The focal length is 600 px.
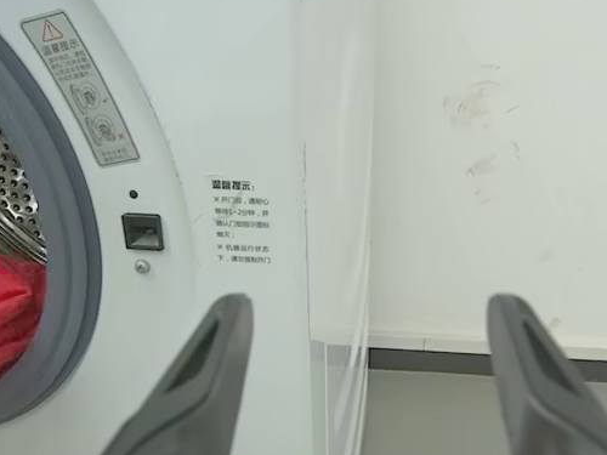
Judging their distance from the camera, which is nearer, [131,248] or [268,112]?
[268,112]

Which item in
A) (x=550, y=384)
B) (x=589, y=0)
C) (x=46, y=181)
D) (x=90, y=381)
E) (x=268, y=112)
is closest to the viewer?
(x=550, y=384)

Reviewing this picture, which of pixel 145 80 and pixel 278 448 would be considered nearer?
pixel 145 80

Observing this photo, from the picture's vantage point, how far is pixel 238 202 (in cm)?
32.3

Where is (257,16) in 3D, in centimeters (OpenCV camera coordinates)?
(-2.0, -9.7, 28.9)

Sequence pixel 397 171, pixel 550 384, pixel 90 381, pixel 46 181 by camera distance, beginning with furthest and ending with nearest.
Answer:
pixel 397 171
pixel 90 381
pixel 46 181
pixel 550 384

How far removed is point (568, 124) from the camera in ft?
2.795

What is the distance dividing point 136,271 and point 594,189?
0.738 meters

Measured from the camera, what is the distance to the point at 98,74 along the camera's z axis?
33.4cm

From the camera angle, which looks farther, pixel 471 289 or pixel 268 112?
pixel 471 289

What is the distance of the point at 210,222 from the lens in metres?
0.329

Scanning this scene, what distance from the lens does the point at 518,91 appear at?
0.856 m

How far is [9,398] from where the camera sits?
1.406 ft

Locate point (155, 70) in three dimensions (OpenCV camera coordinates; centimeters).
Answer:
(-7.1, -7.6, 30.6)

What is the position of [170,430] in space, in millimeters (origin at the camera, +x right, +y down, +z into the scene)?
(-18, 27, 81)

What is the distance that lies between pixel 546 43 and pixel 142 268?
27.15 inches

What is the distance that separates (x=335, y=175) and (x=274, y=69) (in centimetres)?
13.3

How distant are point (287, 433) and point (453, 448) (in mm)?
561

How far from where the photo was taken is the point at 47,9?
32.6cm

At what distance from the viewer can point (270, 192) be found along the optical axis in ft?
1.042

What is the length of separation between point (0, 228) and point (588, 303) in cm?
87.8

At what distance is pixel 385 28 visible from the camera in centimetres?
87.1

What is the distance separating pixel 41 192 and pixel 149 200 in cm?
6.3
